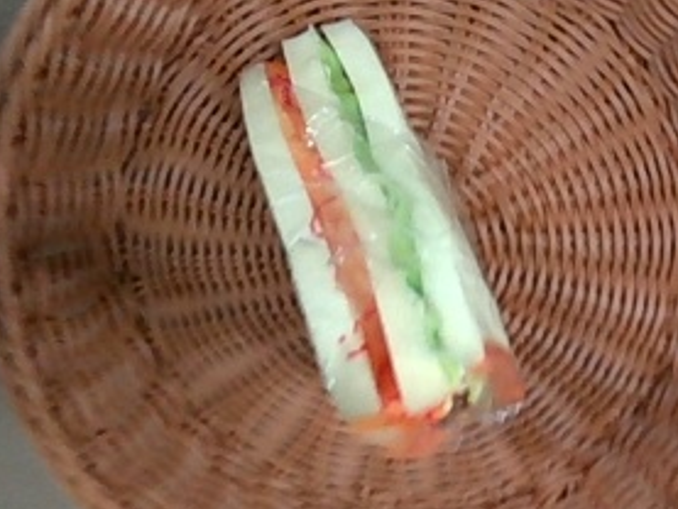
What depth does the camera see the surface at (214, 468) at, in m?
0.377 meters
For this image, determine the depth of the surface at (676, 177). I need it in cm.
34.4 centimeters
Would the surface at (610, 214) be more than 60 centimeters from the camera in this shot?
nope
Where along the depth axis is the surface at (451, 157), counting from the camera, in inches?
13.8 inches
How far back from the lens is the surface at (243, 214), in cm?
36.4 centimeters
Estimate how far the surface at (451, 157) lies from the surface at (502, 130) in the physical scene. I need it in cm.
2.1 centimeters
